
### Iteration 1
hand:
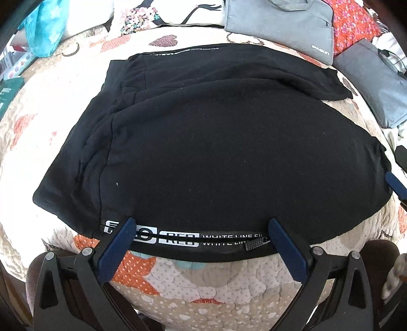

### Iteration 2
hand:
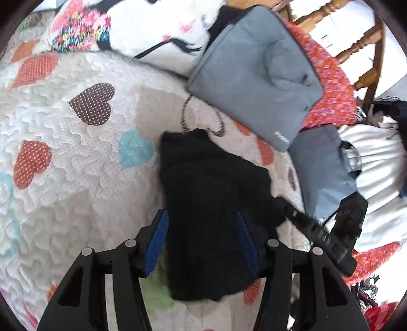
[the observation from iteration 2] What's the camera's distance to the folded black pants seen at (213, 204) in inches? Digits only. 6.8
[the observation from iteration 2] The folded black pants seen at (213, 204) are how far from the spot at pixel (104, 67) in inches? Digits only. 11.2
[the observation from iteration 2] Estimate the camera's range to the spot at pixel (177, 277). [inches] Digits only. 5.4
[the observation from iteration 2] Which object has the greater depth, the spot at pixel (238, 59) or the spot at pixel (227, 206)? spot at pixel (238, 59)
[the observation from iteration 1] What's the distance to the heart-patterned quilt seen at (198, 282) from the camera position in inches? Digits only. 4.0
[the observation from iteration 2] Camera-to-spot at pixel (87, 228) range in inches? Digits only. 4.9
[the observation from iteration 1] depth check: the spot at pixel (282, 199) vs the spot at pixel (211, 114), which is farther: spot at pixel (211, 114)
